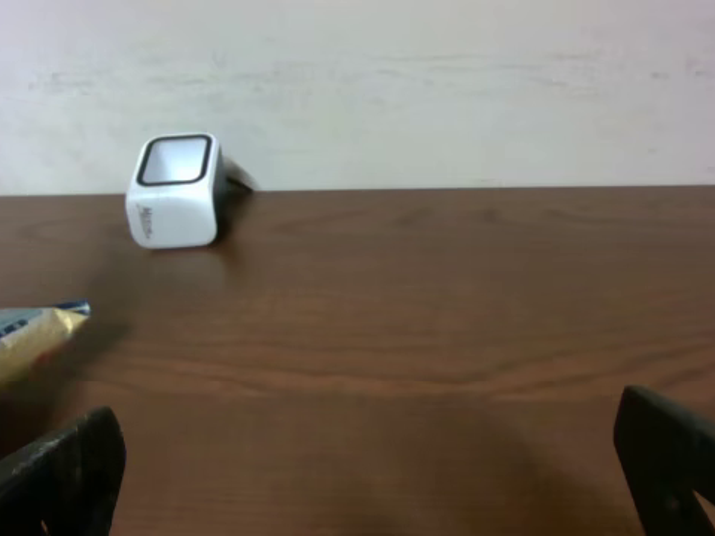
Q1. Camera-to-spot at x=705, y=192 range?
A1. approx. 21.7 inches

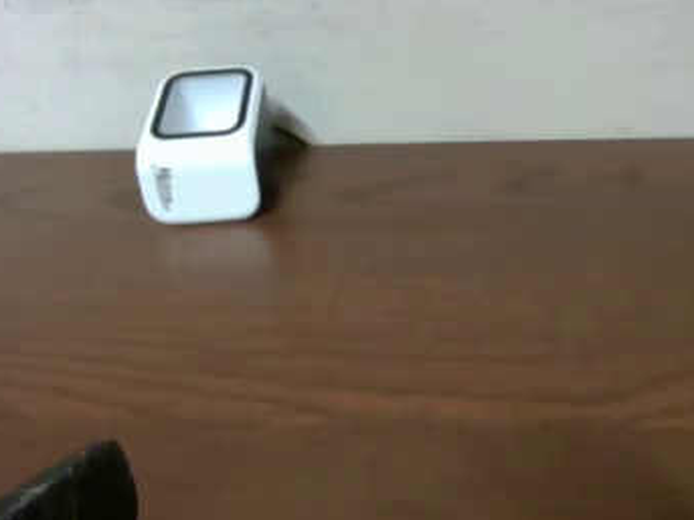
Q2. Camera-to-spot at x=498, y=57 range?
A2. approx. 21.3 inches

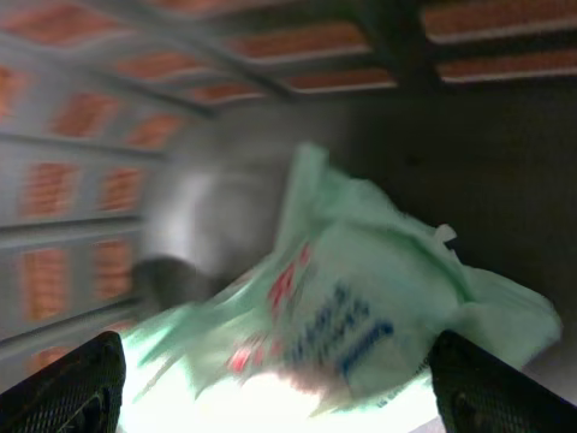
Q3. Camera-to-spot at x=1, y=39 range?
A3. approx. 2.6 inches

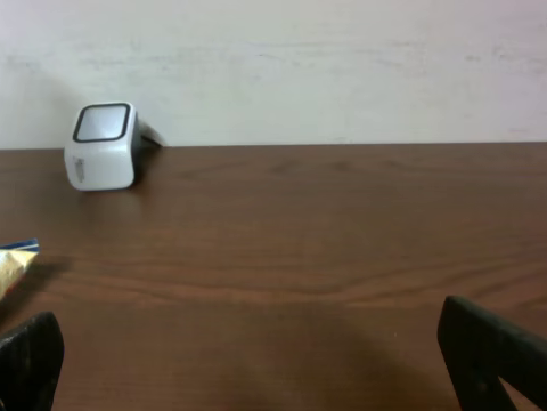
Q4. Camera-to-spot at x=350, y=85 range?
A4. approx. 21.6 inches

